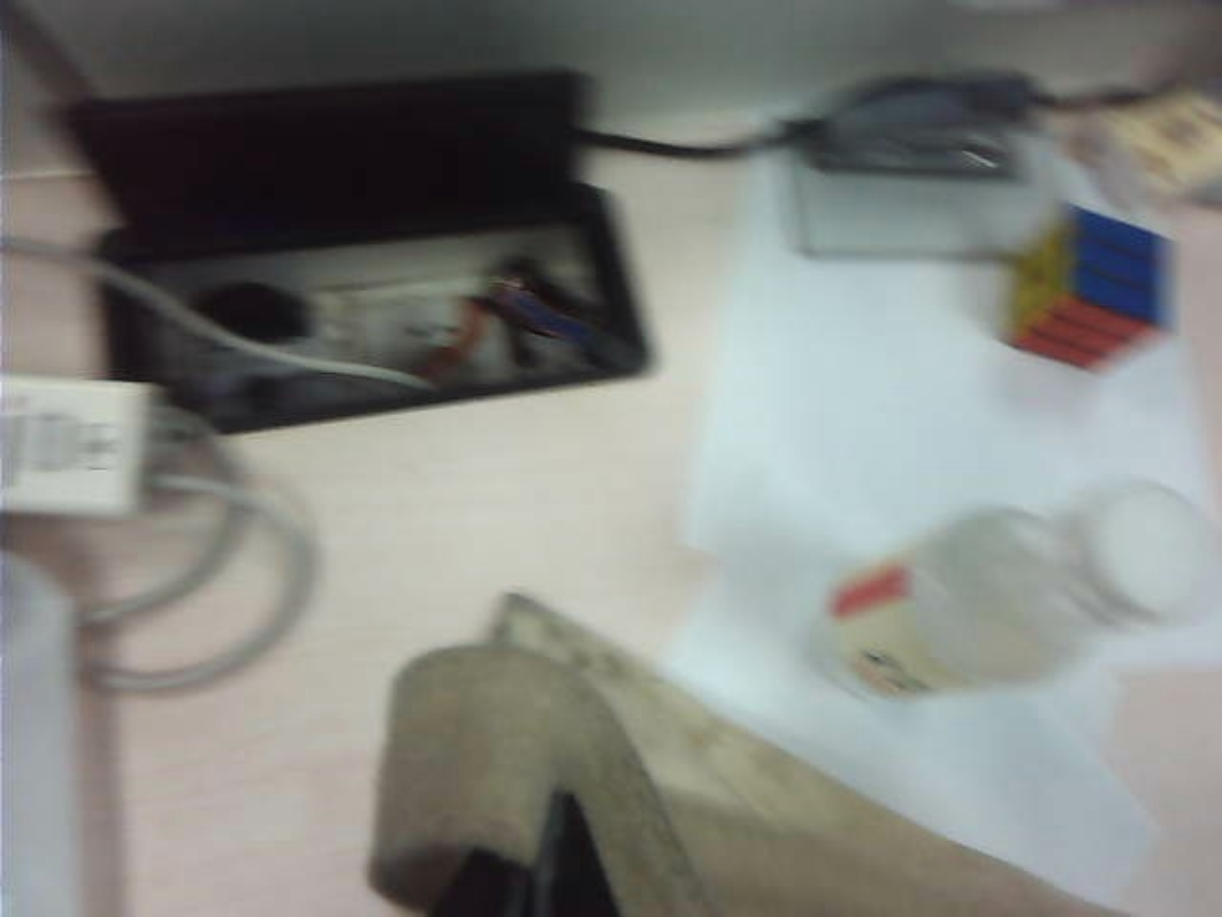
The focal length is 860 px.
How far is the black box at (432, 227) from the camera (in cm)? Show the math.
Physical size ≈ 24.2 cm
Endpoints: (133, 271), (606, 203)
Size in pixels = √((606 − 133)² + (271 − 203)²) = 478 px
Depth = focal length × physical size / size in pixels = 860 × 24.2 / 478 = 43.5 cm
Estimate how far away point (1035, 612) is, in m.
0.276
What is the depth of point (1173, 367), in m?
0.514
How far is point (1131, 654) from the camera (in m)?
0.453
